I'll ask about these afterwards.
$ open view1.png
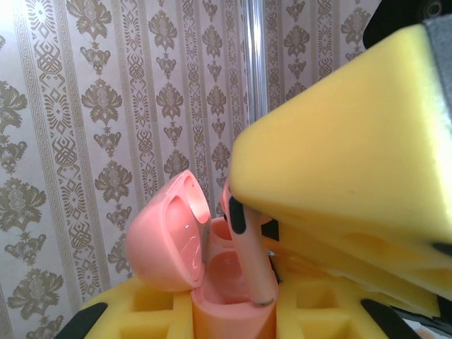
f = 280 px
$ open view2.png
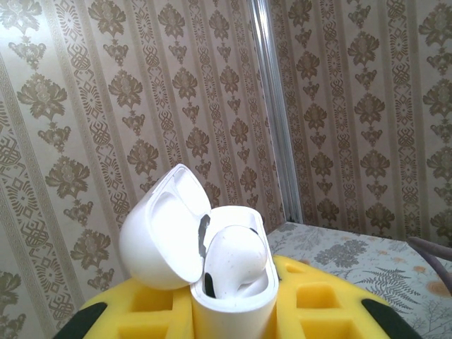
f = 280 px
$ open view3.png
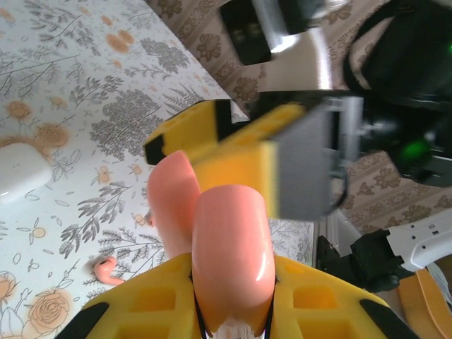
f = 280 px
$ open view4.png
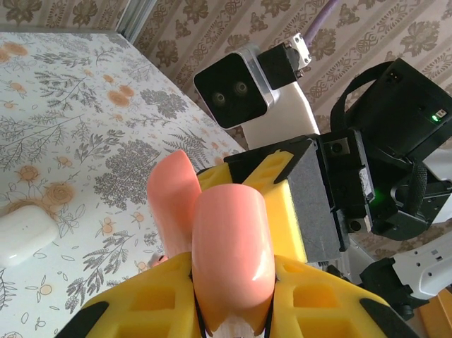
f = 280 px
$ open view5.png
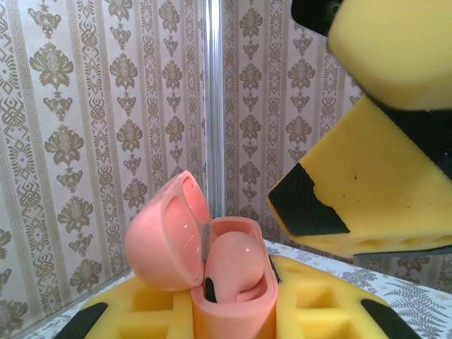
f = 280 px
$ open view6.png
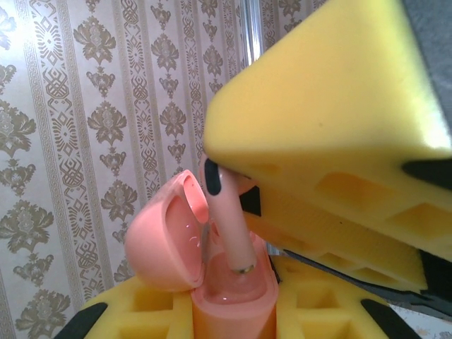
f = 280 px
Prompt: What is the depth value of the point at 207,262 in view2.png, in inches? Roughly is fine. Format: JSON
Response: {"answer_in": 3}

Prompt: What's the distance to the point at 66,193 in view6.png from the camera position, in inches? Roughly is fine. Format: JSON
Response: {"answer_in": 17}

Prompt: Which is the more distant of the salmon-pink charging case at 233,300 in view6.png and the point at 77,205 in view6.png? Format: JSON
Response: {"answer": "point at 77,205 in view6.png"}

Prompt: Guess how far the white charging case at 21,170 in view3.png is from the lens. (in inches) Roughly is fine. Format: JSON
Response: {"answer_in": 9}

